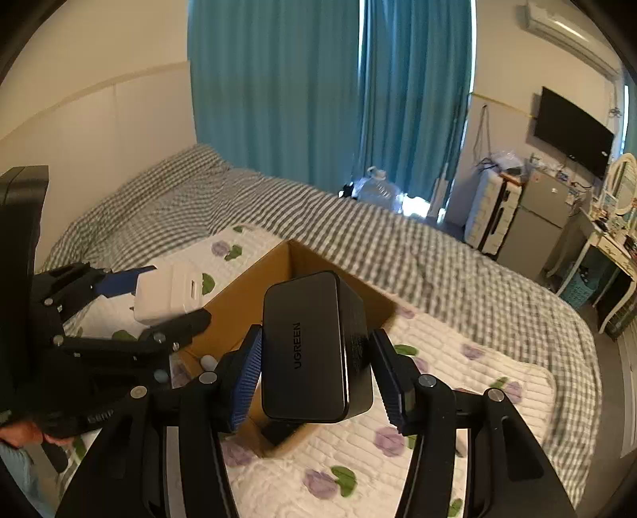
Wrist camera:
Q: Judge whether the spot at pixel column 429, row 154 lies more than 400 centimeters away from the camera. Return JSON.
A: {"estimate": false}
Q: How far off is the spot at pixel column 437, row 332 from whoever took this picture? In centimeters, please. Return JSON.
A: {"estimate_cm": 35.3}
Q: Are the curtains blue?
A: Yes, they are blue.
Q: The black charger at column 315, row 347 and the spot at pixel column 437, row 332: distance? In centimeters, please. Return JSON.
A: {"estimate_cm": 33.0}
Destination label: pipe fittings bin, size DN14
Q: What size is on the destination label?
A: The label gives the size as DN14.
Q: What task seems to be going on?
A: A gripper seems to be moving a dark block-shaped device into or out of an open cardboard box on a bed.
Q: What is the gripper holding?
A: It is holding a dark grey, block-shaped device with UGREEN printed on it.
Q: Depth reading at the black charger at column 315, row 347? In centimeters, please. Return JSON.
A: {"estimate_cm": 9.4}
